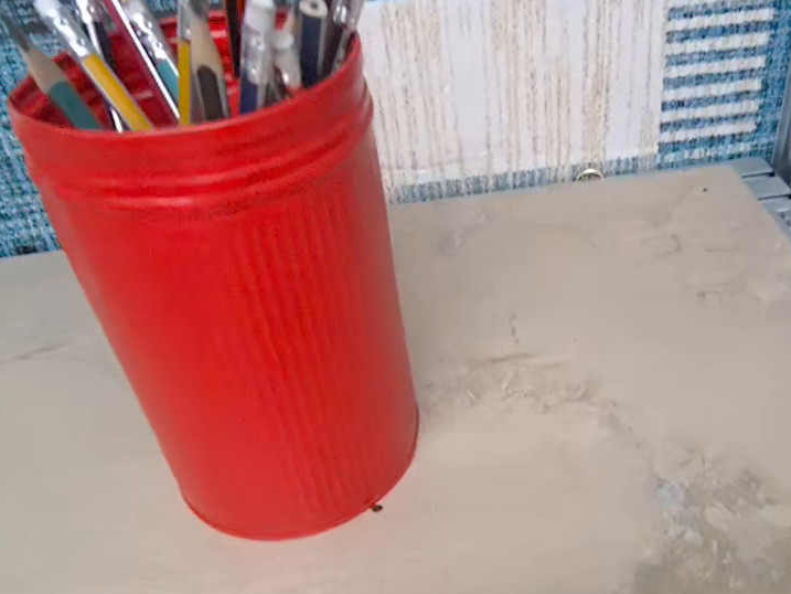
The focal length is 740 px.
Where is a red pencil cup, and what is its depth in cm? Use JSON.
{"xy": [223, 224], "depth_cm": 22.0}
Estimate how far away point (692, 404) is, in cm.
34.0
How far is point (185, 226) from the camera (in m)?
0.22
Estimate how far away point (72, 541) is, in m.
0.30
